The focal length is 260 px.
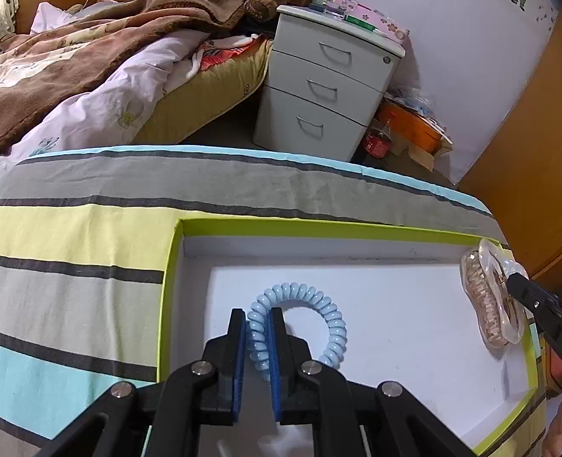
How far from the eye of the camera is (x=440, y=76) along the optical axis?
895 millimetres

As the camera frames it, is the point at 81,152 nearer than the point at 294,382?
No

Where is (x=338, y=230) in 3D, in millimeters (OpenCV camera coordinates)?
(32, 1, 146)

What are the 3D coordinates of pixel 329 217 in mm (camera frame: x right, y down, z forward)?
(35, -8, 188)

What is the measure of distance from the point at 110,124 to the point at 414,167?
1108mm

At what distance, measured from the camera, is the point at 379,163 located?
1.094m

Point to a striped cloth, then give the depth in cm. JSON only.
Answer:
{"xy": [67, 254], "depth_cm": 11.8}

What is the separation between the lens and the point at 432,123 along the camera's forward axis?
3.129 ft

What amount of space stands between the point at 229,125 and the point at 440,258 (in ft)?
3.335

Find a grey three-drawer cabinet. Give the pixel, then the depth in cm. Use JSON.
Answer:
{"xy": [323, 87], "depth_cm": 76.4}

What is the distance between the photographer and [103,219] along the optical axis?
13.8cm

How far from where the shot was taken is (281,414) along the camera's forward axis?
6.0 centimetres

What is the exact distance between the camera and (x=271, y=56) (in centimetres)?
73.4

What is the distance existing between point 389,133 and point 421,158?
0.557 feet

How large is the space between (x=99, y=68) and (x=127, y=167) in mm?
446

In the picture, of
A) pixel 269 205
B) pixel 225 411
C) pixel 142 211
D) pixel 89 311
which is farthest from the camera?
pixel 269 205

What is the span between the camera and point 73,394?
0.077 meters

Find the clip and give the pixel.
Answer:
[489, 292]

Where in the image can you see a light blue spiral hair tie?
(314, 318)

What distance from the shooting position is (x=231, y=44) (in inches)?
26.20

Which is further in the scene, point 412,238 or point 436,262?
point 436,262

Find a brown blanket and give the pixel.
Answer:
[24,79]
